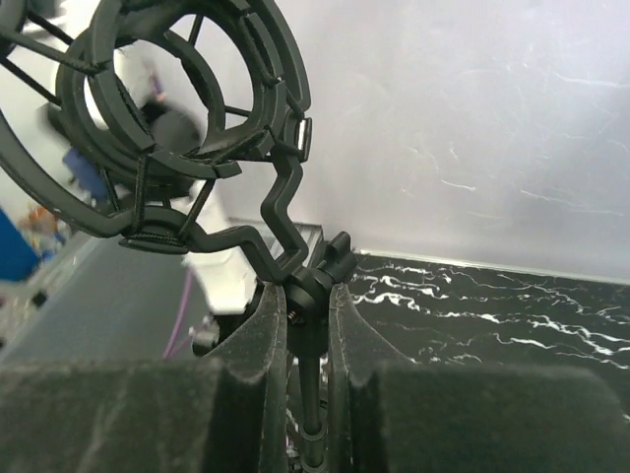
Q: Estimate how far from the lens the point at (547, 262) is.
A: 73.3 centimetres
B: 42.6 centimetres
A: A
Q: Work out how far the point at (490, 323) is from the camera's viewpoint.
A: 39.2 centimetres
B: 63.0 centimetres
A: B
Q: Say how far the point at (545, 148) is from the point at (424, 157).
A: 4.0 centimetres
B: 18.2 centimetres
C: 8.5 centimetres
D: 1.9 centimetres
A: B
Q: From where this photo was taken, how far away is the point at (424, 157)?
A: 220.3 centimetres
B: 120.1 centimetres
C: 404.0 centimetres
D: 65.5 centimetres
A: D
Q: distance from camera to the point at (545, 148)?
A: 90.3 centimetres
B: 25.1 centimetres
C: 38.4 centimetres
D: 58.9 centimetres
A: D
Q: So is the point at (472, 14) further from the camera than 80 centimetres, would you say?
A: No
B: Yes
A: A
Q: Work out how far the point at (447, 92) is from the camera's viewpoint.
A: 57.4 centimetres
B: 30.5 centimetres
C: 16.2 centimetres
D: 8.6 centimetres
A: A
